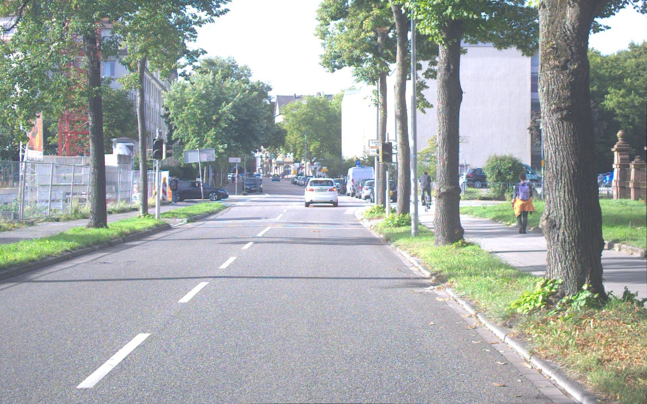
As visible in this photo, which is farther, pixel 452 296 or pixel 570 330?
pixel 452 296

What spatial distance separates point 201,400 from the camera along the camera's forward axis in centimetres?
806

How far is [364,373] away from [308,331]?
2.52 meters

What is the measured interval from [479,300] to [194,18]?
20.1m

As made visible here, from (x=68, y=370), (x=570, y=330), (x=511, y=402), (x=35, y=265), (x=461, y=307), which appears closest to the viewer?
(x=511, y=402)

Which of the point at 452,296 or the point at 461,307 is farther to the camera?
the point at 452,296

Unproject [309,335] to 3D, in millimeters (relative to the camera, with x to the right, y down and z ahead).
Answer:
(-112, 1349, 11374)

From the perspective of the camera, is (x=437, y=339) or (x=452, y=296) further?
(x=452, y=296)

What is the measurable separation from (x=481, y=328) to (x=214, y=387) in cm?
426

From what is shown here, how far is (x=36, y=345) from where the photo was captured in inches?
426

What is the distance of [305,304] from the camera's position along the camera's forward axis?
1439cm

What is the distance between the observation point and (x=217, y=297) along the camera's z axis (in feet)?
49.5

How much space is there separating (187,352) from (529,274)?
8114 millimetres

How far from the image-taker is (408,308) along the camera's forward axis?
14.1m

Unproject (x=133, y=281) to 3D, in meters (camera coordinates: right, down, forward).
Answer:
(-2.87, 1.27, 17.64)

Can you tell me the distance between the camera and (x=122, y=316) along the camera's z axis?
1304 centimetres

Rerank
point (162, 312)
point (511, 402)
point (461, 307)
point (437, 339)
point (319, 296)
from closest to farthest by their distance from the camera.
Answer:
point (511, 402)
point (437, 339)
point (162, 312)
point (461, 307)
point (319, 296)

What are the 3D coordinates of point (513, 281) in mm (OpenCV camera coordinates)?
(2720, 1177, 16358)

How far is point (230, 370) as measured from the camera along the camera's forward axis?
30.4 ft

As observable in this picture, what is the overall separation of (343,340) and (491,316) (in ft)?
7.13

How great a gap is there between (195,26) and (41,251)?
40.6 feet

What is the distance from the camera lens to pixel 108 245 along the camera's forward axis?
27.1 meters

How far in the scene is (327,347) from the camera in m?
10.5
